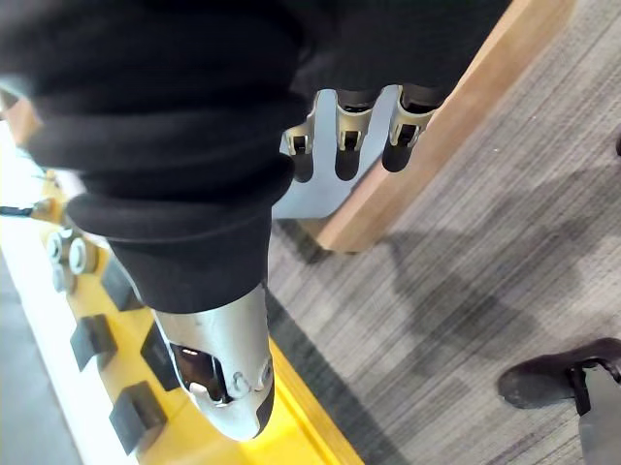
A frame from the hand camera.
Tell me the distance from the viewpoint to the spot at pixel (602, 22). About 44.7 cm.
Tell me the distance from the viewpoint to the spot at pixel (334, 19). About 4.9 cm.
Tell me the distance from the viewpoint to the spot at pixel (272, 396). About 10.3 cm.
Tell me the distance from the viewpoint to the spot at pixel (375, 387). About 59.7 cm.
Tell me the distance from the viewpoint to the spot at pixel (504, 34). About 39.3 cm.
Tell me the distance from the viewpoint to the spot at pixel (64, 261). About 80.8 cm.
